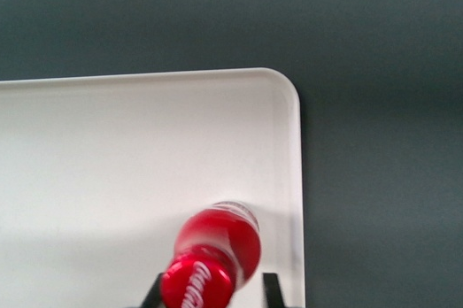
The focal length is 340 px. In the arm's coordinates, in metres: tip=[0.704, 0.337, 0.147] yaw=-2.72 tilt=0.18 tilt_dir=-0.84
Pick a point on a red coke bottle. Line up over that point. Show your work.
Red coke bottle: pixel (218, 243)
Spot straight below the gripper: (213, 291)
Offset right in the image ≈ 0.004 m
Offset up in the image ≈ 0.024 m
Image right, in the arm's axes = (cos(yaw), sin(yaw)) = (cos(-2.72), sin(-2.72)) = (-0.912, -0.409)
Image up, in the arm's axes = (-sin(yaw), cos(yaw)) = (0.409, -0.912)
Move = offset right * image right + offset up * image up = 0.004 * (-0.912, -0.409) + 0.024 * (0.409, -0.912) = (0.006, -0.024) m
Goal = tip + move = (0.704, 0.337) + (0.006, -0.024) = (0.710, 0.313) m
Distance to move = sqrt(0.006^2 + (-0.024)^2) = 0.025 m
Lined up before the move (within 0.02 m)? 0.025 >= 0.02, so no
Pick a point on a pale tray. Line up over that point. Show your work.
Pale tray: pixel (81, 181)
Spot straight below the gripper: (213, 291)
Offset right in the image ≈ -0.142 m
Offset up in the image ≈ 0.056 m
Image right, in the arm's axes = (cos(yaw), sin(yaw)) = (cos(-2.72), sin(-2.72)) = (-0.912, -0.409)
Image up, in the arm's axes = (-sin(yaw), cos(yaw)) = (0.409, -0.912)
Move = offset right * image right + offset up * image up = -0.142 * (-0.912, -0.409) + 0.056 * (0.409, -0.912) = (0.152, 0.007) m
Goal = tip + move = (0.704, 0.337) + (0.152, 0.007) = (0.856, 0.344) m
Distance to move = sqrt(0.152^2 + 0.007^2) = 0.152 m
Lined up before the move (within 0.02 m)? 0.152 >= 0.02, so no
